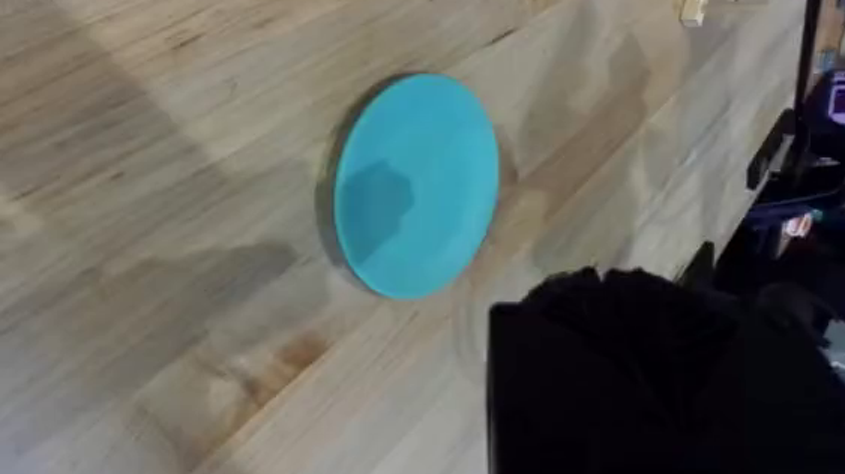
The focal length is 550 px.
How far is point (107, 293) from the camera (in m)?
0.184
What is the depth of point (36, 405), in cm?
17.5
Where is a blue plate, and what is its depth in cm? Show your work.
Pixel: (416, 183)
Edge pixels: (416, 74), (416, 297)
Size in pixels = 297 − 74 = 223 px
Actual size ≈ 11.4 cm
Depth = focal length × actual size ÷ size in pixels = 550 × 11.4 ÷ 223 = 28.1 cm
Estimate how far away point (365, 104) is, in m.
0.249
